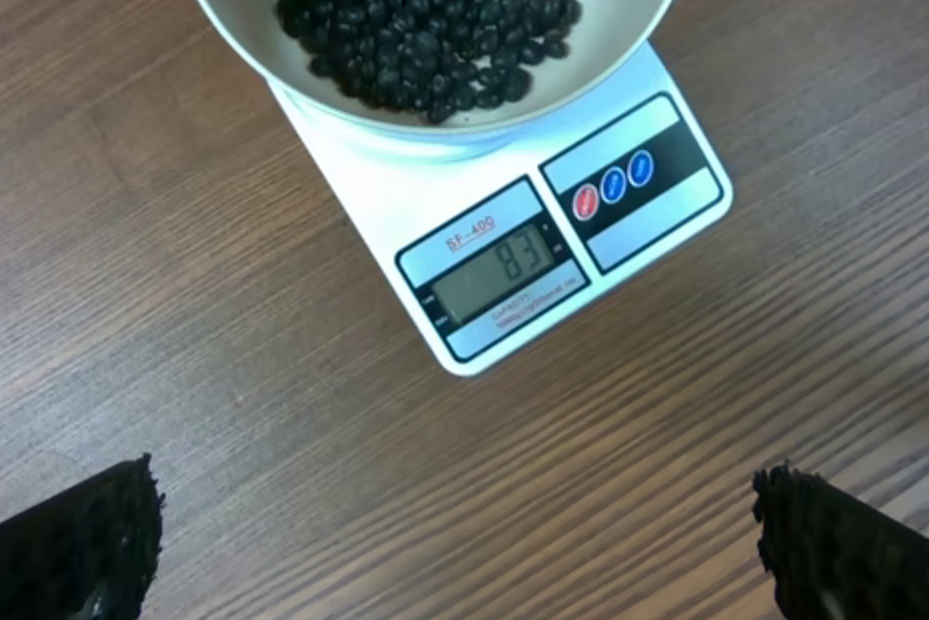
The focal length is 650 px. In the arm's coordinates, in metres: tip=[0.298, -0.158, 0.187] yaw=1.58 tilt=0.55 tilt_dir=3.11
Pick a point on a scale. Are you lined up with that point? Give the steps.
Scale: pixel (494, 319)
Spot straight below the gripper: (460, 389)
Error right in the image ≈ 0.013 m
Error up in the image ≈ 0.032 m
Image right, in the arm's axes = (cos(yaw), sin(yaw)) = (cos(1.58), sin(1.58)) = (-0.009, 1.000)
Image up, in the arm's axes = (-sin(yaw), cos(yaw)) = (-1.000, -0.009)
Move = error right × image right + error up × image up = 0.013 × (-0.009, 1.000) + 0.032 × (-1.000, -0.009) = (-0.032, 0.013) m
New position = tip + move = (0.298, -0.158) + (-0.032, 0.013) = (0.266, -0.145) m
Length of the move = √((-0.032)² + 0.013²) = 0.035 m
Lined up (within 0.02 m)? 0.035 ≥ 0.02, so no
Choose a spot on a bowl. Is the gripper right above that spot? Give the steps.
Bowl: pixel (224, 11)
Spot straight below the gripper: (460, 389)
Error right in the image ≈ -0.078 m
Error up in the image ≈ 0.127 m
Image right, in the arm's axes = (cos(yaw), sin(yaw)) = (cos(1.58), sin(1.58)) = (-0.009, 1.000)
Image up, in the arm's axes = (-sin(yaw), cos(yaw)) = (-1.000, -0.009)
Move = error right × image right + error up × image up = -0.078 × (-0.009, 1.000) + 0.127 × (-1.000, -0.009) = (-0.126, -0.079) m
New position = tip + move = (0.298, -0.158) + (-0.126, -0.079) = (0.172, -0.237) m
Length of the move = √((-0.126)² + (-0.079)²) = 0.149 m
Lined up (within 0.02 m)? 0.149 ≥ 0.02, so no
